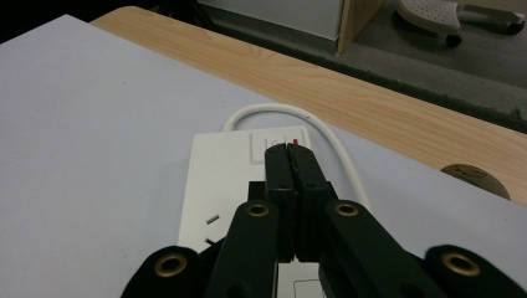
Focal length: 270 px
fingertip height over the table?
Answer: I'd estimate 7.9 centimetres.
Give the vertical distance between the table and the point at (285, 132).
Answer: Its height is 2.7 centimetres.
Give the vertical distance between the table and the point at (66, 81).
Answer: Its height is 0.0 centimetres.
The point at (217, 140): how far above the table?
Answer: It's 2.5 centimetres up.
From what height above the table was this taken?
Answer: The camera is at 17.1 centimetres.
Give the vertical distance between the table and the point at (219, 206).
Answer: It's 2.5 centimetres up.
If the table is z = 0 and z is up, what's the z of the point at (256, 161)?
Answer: It's 2.6 centimetres up.
